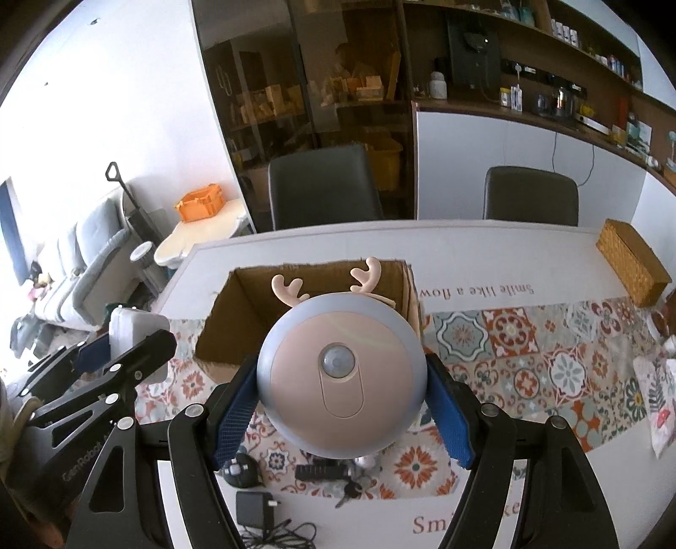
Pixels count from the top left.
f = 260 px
The photo places the spot at (379, 319) at a depth of ten centimetres.
Along the camera's viewing axis, the spot at (337, 417) is nine centimetres out.
Along the camera's viewing axis, the spot at (267, 80) is eighty-three centimetres out.
From where the picture was taken, the spot at (229, 423) is about seven centimetres away.
